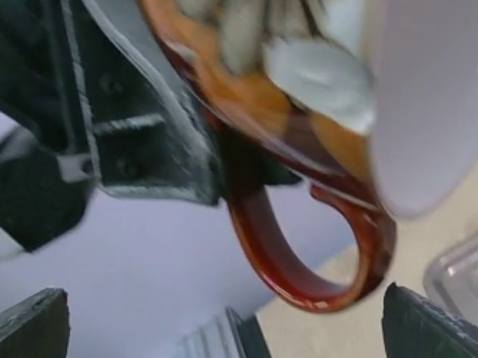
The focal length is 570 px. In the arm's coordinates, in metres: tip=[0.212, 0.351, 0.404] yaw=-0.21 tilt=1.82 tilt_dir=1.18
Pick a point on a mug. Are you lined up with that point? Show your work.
Mug: at (352, 22)
Spot straight below the gripper: below the picture
Gap right in the picture: about 0.061 m
Gap up in the picture: about -0.041 m, after correcting for the viewing angle (in raw pixels, the point is above the landing spot)
Picture right, in the arm's axes = (cos(yaw), sin(yaw)) = (cos(-0.21), sin(-0.21)) = (0.978, -0.208)
Picture up, in the arm's axes = (-sin(yaw), cos(yaw)) = (0.208, 0.978)
Move = gap right * picture right + gap up * picture up = 0.061 * (0.978, -0.208) + (-0.041) * (0.208, 0.978) = (0.051, -0.053) m
Goal = tip + move = (0.212, 0.351) + (0.051, -0.053) = (0.263, 0.298) m
Distance to move = sqrt(0.051^2 + (-0.053)^2) = 0.074 m
Lined up (within 0.02 m)? 0.074 >= 0.02, so no
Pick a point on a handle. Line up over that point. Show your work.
Handle: at (276, 264)
Spot straight below the gripper: below the picture
Gap right in the picture: about 0.017 m
Gap up in the picture: about 0.004 m
Picture right, in the arm's axes = (cos(yaw), sin(yaw)) = (cos(-0.21), sin(-0.21)) = (0.978, -0.208)
Picture up, in the arm's axes = (-sin(yaw), cos(yaw)) = (0.208, 0.978)
Move = gap right * picture right + gap up * picture up = 0.017 * (0.978, -0.208) + 0.004 * (0.208, 0.978) = (0.017, 0.000) m
Goal = tip + move = (0.212, 0.351) + (0.017, 0.000) = (0.229, 0.351) m
Distance to move = sqrt(0.017^2 + 0.000^2) = 0.017 m
Lined up before the move (within 0.02 m)? 0.017 < 0.02, so yes
